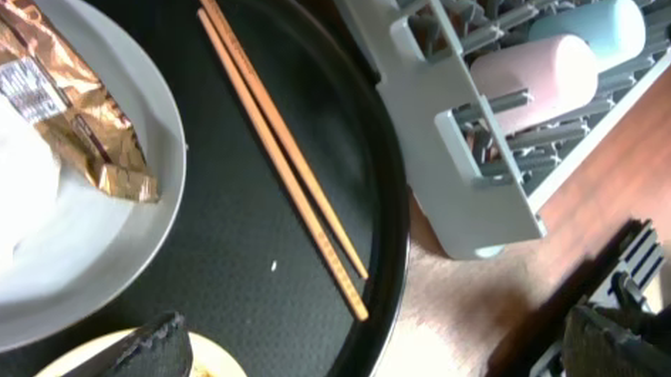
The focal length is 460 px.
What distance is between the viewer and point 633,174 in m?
0.57

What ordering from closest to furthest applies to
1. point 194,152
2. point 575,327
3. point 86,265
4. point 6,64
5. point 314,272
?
1. point 575,327
2. point 6,64
3. point 86,265
4. point 194,152
5. point 314,272

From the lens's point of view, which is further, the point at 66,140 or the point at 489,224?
the point at 489,224

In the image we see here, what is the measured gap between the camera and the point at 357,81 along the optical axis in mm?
349

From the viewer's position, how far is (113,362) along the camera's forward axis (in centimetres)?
7.5

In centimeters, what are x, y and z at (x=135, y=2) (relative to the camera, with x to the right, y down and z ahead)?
(-12.3, -11.6, 29.4)

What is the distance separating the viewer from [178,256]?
0.29 meters

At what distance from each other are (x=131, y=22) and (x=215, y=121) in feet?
0.25

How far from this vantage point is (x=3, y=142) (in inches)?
9.20

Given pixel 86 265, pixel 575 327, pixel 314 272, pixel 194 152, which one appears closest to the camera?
pixel 575 327

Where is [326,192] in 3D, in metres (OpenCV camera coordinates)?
(-0.006, 0.003, 0.345)

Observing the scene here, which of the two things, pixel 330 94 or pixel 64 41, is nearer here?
pixel 64 41

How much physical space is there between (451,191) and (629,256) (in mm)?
310

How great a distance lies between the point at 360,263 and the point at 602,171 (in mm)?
365

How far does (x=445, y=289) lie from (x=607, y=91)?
0.31 m

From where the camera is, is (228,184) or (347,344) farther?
(347,344)

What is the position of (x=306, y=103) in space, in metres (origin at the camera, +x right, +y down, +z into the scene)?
(-0.021, -0.063, 0.345)

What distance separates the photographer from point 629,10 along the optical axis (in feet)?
1.27

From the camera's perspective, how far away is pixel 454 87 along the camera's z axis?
30.5cm

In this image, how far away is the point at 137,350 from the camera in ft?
0.26

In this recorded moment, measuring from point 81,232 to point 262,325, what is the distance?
121 millimetres

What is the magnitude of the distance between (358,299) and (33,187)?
0.21 metres

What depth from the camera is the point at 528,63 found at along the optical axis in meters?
0.34
